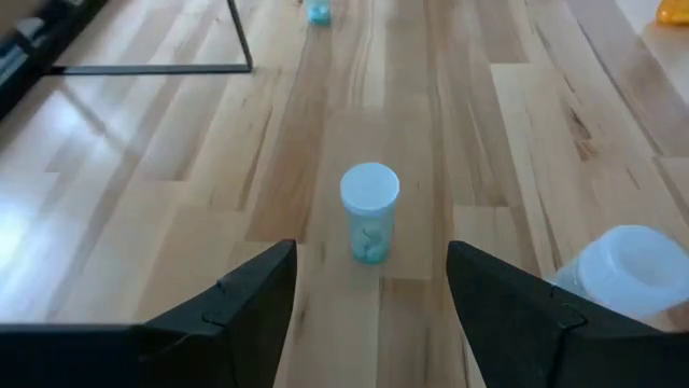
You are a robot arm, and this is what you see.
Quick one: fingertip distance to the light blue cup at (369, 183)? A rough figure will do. Roughly 2 inches
